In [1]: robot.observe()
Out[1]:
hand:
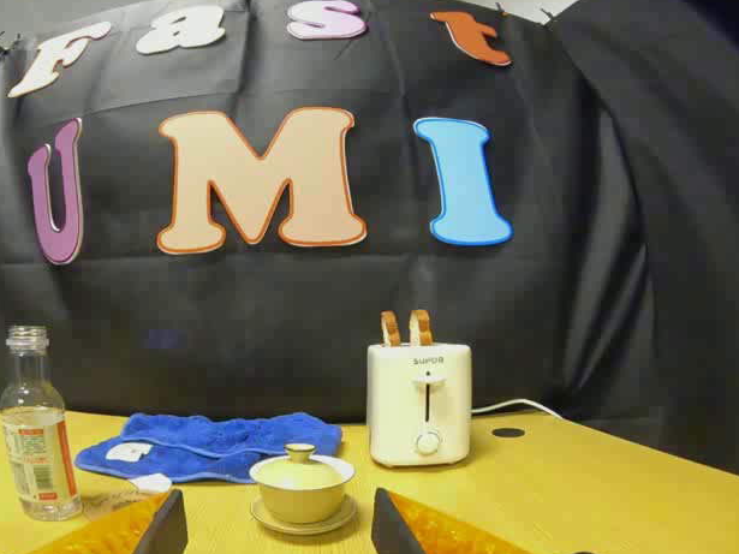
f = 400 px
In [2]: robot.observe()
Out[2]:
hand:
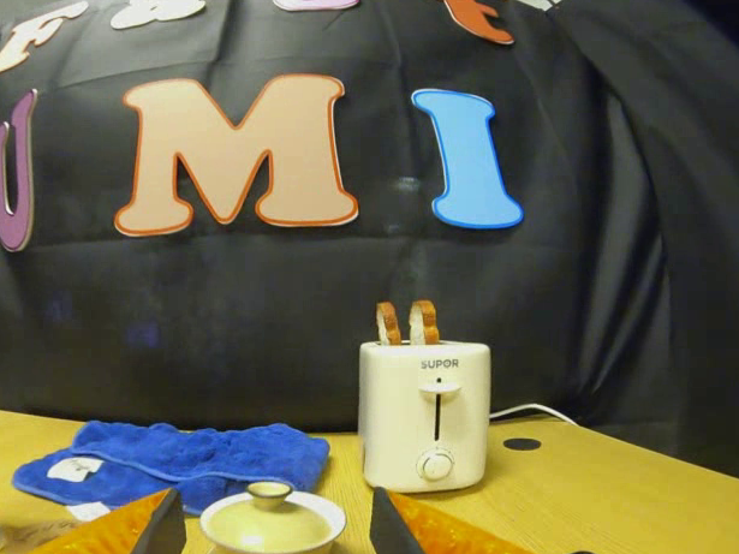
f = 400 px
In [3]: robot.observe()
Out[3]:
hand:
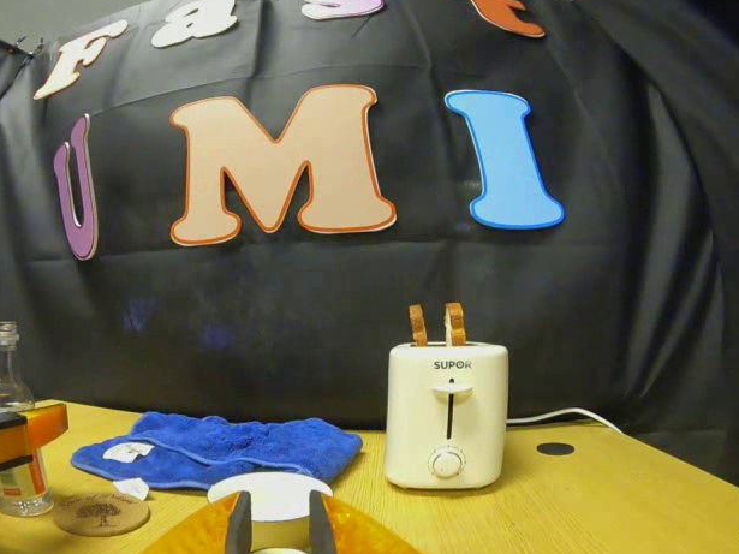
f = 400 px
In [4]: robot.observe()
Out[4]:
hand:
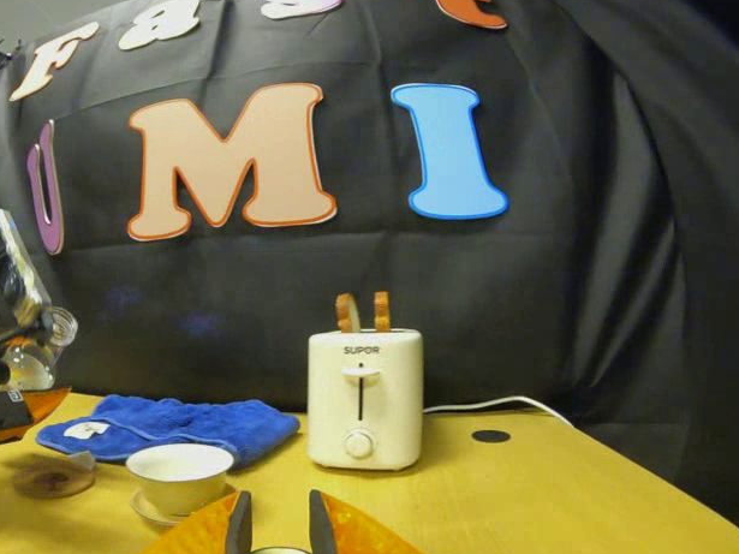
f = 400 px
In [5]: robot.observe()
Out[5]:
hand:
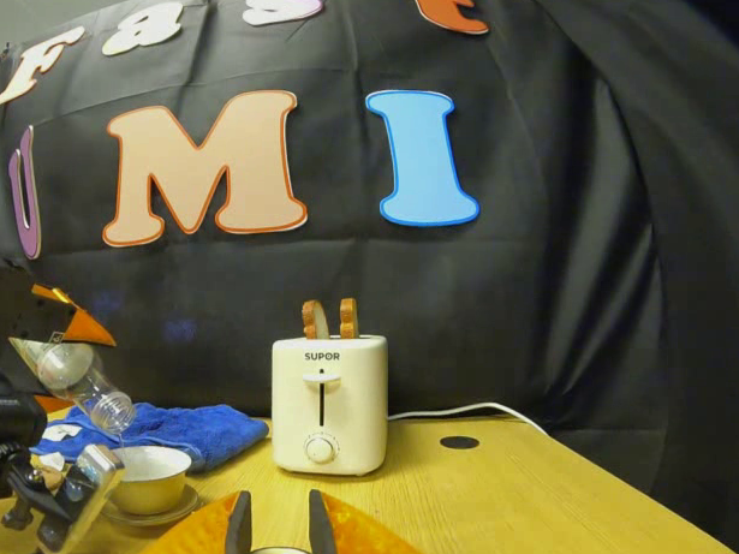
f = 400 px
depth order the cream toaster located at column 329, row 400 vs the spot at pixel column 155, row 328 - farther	The spot at pixel column 155, row 328
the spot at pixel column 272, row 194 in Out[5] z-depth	630 mm
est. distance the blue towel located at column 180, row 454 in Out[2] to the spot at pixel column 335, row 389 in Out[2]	280 mm
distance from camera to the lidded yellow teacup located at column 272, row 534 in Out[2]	163 mm
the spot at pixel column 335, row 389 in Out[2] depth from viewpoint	575 mm
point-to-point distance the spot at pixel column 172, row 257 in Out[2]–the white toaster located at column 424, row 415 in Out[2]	442 mm
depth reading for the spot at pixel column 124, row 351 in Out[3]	615 mm
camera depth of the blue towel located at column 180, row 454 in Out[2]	343 mm
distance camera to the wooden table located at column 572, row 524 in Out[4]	227 mm
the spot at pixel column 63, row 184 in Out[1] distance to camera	544 mm
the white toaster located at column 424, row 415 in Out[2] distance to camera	345 mm
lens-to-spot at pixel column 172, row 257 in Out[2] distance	528 mm
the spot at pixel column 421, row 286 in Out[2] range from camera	602 mm
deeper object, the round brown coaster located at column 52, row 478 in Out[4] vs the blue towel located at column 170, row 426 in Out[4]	The blue towel
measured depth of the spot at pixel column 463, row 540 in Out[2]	93 mm
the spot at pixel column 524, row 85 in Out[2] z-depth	697 mm
